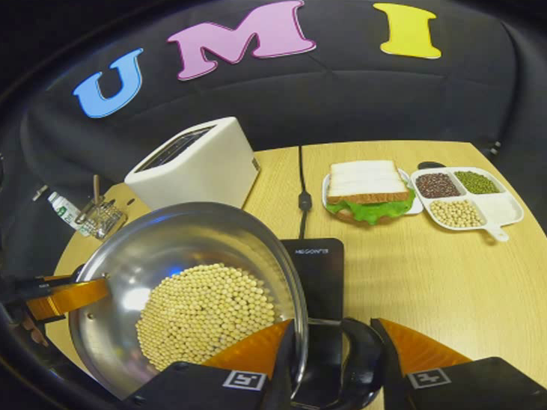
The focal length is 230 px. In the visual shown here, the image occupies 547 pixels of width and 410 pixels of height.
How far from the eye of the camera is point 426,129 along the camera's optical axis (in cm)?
45.4

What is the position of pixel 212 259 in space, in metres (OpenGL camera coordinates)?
(-0.067, -0.060, -0.226)

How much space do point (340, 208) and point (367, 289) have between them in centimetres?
11.7

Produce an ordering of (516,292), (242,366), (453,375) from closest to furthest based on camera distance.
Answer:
(453,375)
(242,366)
(516,292)

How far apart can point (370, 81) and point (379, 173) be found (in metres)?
0.323

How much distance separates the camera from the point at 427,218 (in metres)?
0.238

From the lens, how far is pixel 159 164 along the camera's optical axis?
0.288 meters

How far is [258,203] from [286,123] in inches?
11.94

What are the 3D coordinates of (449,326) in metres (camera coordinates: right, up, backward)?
(0.157, -0.123, -0.130)

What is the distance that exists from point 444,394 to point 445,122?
0.632 metres

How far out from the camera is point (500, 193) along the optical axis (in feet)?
0.715

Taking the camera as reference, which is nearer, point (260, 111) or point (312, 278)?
point (312, 278)

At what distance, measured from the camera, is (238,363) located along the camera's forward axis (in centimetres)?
7.5

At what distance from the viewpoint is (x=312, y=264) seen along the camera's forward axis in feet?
0.671

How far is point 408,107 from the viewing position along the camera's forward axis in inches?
16.77

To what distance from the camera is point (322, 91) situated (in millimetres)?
457

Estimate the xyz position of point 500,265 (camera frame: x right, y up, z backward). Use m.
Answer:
(0.258, -0.067, -0.150)

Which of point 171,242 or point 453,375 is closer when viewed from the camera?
point 453,375

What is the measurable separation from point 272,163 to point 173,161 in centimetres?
23.5

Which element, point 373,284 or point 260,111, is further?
point 260,111

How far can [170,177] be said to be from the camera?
0.253 m

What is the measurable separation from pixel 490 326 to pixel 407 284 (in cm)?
11.6

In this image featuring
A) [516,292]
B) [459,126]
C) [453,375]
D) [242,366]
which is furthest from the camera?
[459,126]
